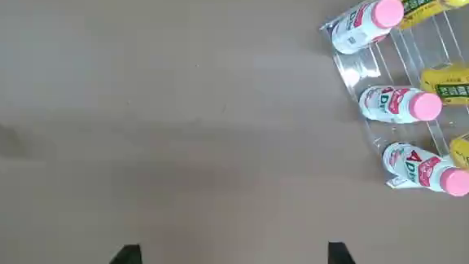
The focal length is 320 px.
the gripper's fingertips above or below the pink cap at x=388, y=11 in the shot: below
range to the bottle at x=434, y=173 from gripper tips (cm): 42.6
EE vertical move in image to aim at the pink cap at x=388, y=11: up
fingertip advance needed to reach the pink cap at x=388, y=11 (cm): 28.8
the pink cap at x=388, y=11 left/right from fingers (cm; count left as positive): -18.6
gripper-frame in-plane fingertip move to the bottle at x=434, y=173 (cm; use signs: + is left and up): (-27.9, -4.1)
